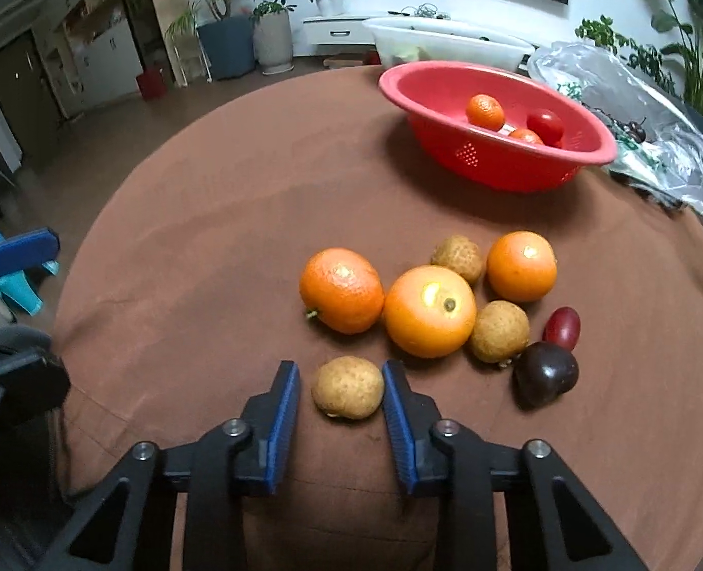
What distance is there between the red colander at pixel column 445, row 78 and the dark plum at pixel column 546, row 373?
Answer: 27.4 centimetres
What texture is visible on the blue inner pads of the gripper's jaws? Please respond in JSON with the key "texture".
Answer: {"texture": "ridged"}
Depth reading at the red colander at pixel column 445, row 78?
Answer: 24.4 centimetres
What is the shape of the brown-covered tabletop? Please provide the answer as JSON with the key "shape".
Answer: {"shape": "round"}
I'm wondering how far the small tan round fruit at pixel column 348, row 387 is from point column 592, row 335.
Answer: 13.5 centimetres
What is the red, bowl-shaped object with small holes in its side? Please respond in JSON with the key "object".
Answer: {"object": "colander"}
